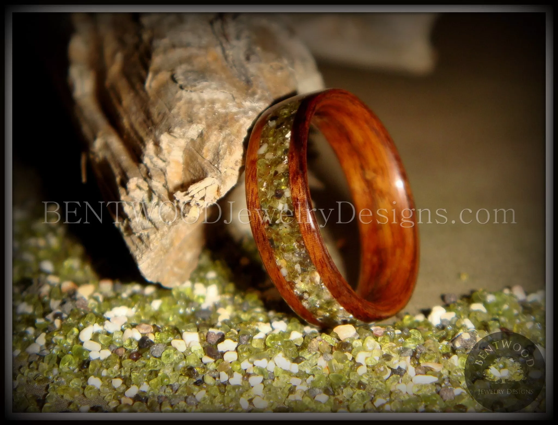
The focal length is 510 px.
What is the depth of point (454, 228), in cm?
6.7
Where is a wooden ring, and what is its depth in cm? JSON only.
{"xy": [299, 221], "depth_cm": 4.2}
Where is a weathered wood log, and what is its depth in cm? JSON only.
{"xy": [176, 118], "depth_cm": 4.7}
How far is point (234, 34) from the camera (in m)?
0.055
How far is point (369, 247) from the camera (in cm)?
5.9
